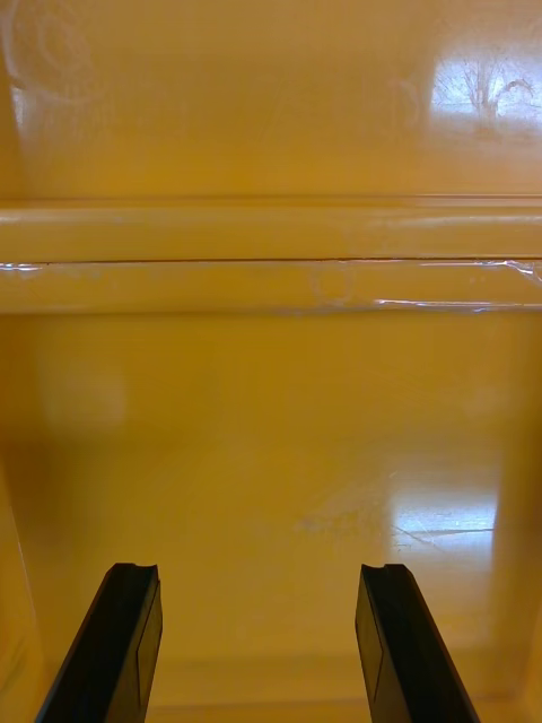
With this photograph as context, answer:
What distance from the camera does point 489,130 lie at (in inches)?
7.17

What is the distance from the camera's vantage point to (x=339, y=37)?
0.557ft

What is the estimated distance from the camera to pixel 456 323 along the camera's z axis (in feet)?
0.680

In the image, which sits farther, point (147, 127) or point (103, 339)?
point (103, 339)

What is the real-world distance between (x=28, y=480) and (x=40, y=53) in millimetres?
191

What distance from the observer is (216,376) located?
0.212 meters

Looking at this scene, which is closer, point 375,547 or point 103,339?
point 103,339

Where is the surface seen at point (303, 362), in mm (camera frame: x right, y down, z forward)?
(20, 0, 211)

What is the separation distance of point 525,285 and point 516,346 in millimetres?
84

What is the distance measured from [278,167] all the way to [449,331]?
4.24 inches

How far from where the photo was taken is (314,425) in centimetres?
22.2

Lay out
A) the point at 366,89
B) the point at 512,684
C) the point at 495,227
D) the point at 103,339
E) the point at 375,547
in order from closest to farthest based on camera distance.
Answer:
1. the point at 495,227
2. the point at 366,89
3. the point at 103,339
4. the point at 375,547
5. the point at 512,684

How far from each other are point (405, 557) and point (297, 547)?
2.46 inches

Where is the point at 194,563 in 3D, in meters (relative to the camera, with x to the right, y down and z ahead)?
(-0.037, 0.112, 0.246)

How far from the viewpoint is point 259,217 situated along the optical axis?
12.9 centimetres

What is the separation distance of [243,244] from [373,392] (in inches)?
4.56

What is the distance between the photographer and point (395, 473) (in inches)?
9.14

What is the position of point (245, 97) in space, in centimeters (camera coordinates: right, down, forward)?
(-0.6, -10.5, 17.5)

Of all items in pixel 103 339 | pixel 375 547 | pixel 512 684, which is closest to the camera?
pixel 103 339

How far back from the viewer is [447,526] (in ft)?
0.801

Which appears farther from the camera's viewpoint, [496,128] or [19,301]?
[496,128]

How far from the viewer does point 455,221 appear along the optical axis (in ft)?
0.432

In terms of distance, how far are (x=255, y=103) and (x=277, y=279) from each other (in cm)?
8.8
